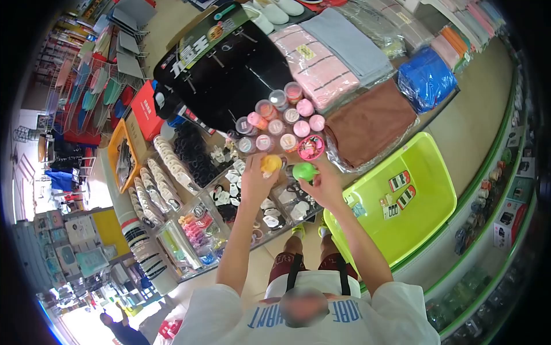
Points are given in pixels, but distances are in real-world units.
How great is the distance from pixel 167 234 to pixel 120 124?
73.1 cm

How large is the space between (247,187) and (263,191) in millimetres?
41

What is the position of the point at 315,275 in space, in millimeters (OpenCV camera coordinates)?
(138, 361, 538)

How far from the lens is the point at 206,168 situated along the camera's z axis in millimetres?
647

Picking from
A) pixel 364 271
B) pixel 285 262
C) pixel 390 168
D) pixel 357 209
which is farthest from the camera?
pixel 390 168

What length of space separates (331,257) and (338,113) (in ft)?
2.027

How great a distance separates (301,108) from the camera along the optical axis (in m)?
0.520

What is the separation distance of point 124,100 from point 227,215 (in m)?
2.534

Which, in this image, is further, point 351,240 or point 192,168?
point 192,168

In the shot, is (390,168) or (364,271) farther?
(390,168)

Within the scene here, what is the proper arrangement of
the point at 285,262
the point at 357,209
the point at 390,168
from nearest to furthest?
the point at 285,262 → the point at 357,209 → the point at 390,168

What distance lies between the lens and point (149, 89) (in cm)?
67.6

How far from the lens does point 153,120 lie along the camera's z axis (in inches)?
26.99

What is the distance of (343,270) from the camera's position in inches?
21.84

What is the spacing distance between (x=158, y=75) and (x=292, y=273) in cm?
89.6

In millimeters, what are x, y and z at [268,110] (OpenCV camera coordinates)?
(-23, -207, 570)

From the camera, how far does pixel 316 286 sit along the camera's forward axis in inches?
18.80

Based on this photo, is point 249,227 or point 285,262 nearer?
point 249,227

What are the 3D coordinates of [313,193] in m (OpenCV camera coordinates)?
(0.093, 0.052, 0.432)

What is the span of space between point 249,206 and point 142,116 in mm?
780

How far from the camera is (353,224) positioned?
15.25 inches

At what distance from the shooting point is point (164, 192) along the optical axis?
28.60 inches

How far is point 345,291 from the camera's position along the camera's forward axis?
45.8cm
